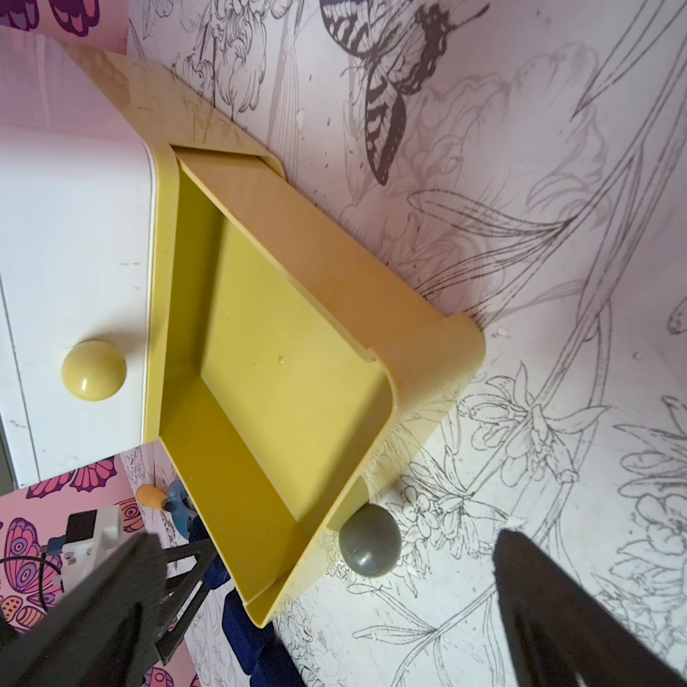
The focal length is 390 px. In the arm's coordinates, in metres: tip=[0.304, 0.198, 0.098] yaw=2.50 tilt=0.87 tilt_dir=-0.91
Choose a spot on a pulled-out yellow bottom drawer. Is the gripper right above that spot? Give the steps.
Pulled-out yellow bottom drawer: pixel (279, 334)
Going straight down, the gripper lands at: (503, 433)
Gap right in the picture ≈ -0.136 m
Gap up in the picture ≈ 0.013 m
Picture right, in the arm's axes = (cos(yaw), sin(yaw)) = (cos(2.50), sin(2.50)) = (-0.801, 0.598)
Picture up, in the arm's axes = (-sin(yaw), cos(yaw)) = (-0.598, -0.801)
Move = gap right · picture right + gap up · picture up = -0.136 · (-0.801, 0.598) + 0.013 · (-0.598, -0.801) = (0.101, -0.092) m
Goal = tip + move = (0.304, 0.198) + (0.101, -0.092) = (0.405, 0.106) m
Distance to move = √(0.101² + (-0.092)²) = 0.137 m
Lined up (within 0.02 m)? 0.137 ≥ 0.02, so no
